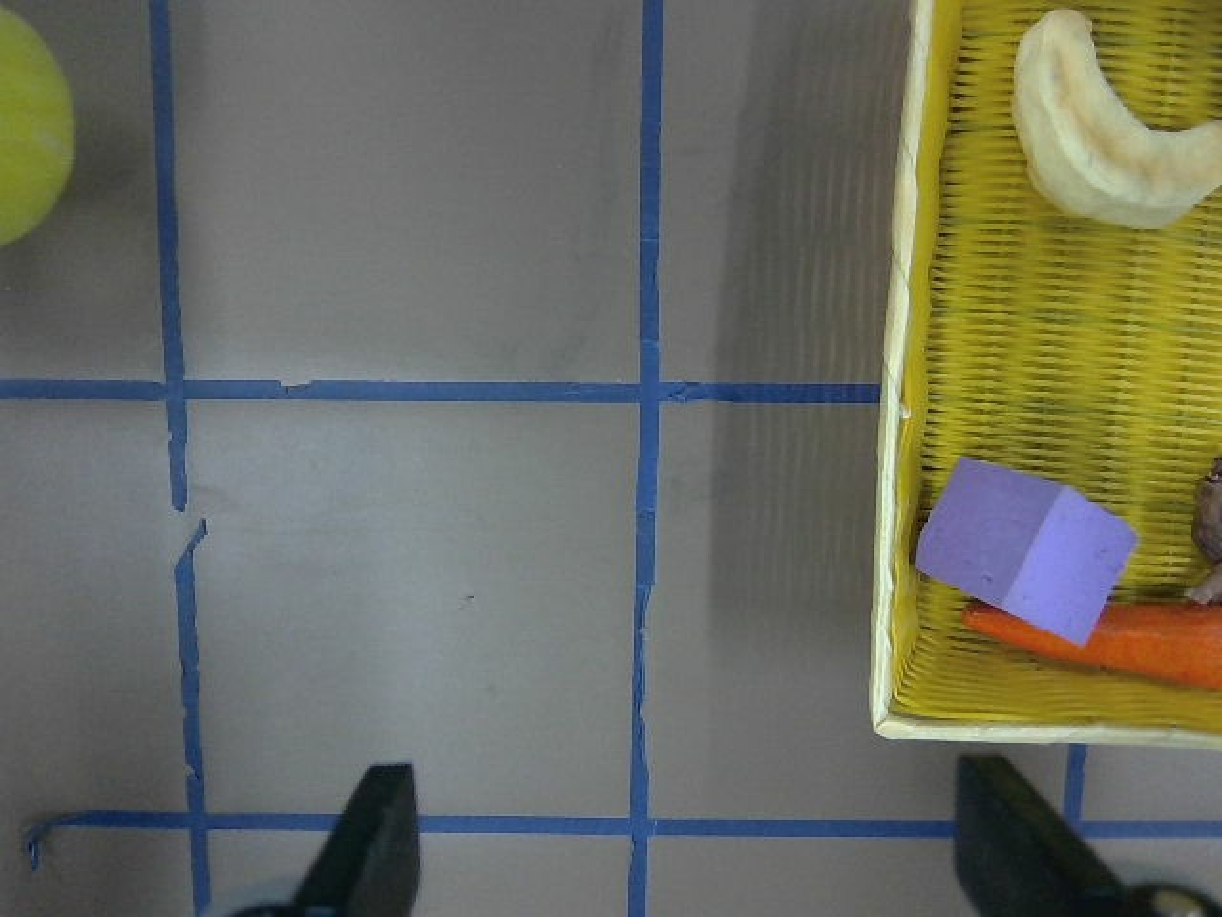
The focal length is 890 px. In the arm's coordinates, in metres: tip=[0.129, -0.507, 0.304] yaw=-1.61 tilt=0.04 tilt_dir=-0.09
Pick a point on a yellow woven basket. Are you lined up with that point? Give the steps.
Yellow woven basket: at (1054, 342)
Going straight down, the gripper lands at: (642, 533)
Error right in the image ≈ 0.208 m
Error up in the image ≈ 0.093 m
Image right, in the arm's axes = (cos(yaw), sin(yaw)) = (cos(-1.61), sin(-1.61)) = (-0.039, -0.999)
Image up, in the arm's axes = (-sin(yaw), cos(yaw)) = (0.999, -0.039)
Move = error right × image right + error up × image up = 0.208 × (-0.039, -0.999) + 0.093 × (0.999, -0.039) = (0.085, -0.211) m
Goal = tip + move = (0.129, -0.507) + (0.085, -0.211) = (0.214, -0.718) m
Length of the move = √(0.085² + (-0.211)²) = 0.227 m
Lined up (within 0.02 m)? 0.227 ≥ 0.02, so no
